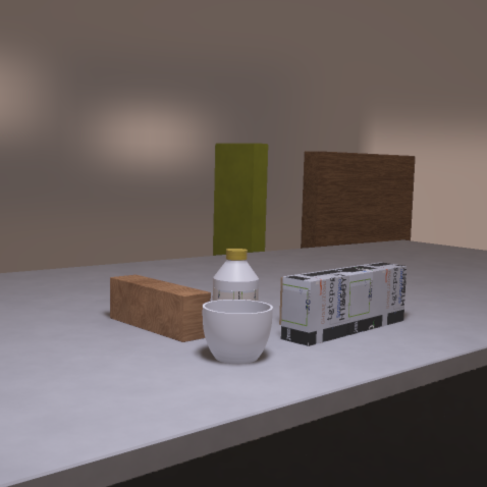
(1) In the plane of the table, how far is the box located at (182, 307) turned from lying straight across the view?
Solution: 47 degrees
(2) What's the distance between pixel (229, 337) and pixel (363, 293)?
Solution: 11.1 in
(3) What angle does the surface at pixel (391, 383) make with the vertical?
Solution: 0 degrees
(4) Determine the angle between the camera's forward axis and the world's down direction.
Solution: 83 degrees
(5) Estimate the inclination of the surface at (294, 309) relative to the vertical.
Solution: 0 degrees
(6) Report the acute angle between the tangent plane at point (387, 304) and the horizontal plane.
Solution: 90 degrees
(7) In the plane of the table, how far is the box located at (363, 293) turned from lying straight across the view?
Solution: 45 degrees
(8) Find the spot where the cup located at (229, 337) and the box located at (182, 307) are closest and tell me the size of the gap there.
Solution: 2.2 in
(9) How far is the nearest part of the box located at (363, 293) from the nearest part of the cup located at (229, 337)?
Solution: 2.8 in
